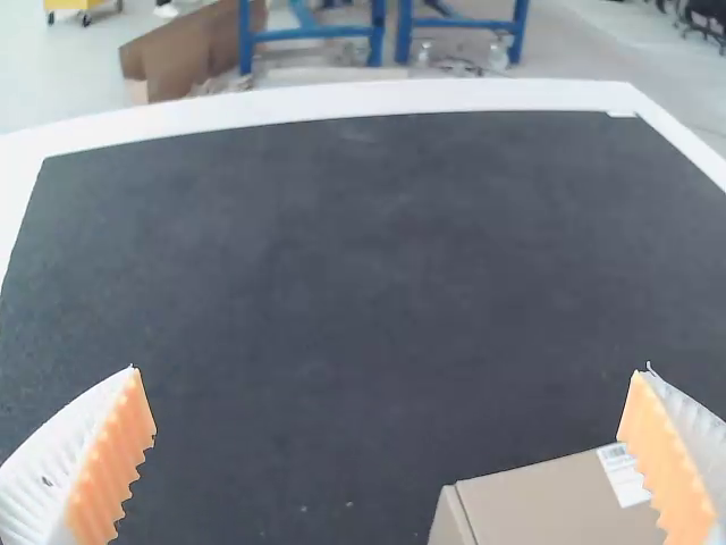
(1) i need the depth for the spot at pixel (438, 158)
Give it in millimeters. Tell me briefly.
Solution: About 812 millimeters.
(2) Is the spot at pixel (135, 346) nearer to the point the photo was taken from than the spot at pixel (176, 50)?
Solution: yes
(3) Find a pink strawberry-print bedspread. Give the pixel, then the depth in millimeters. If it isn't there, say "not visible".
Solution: not visible
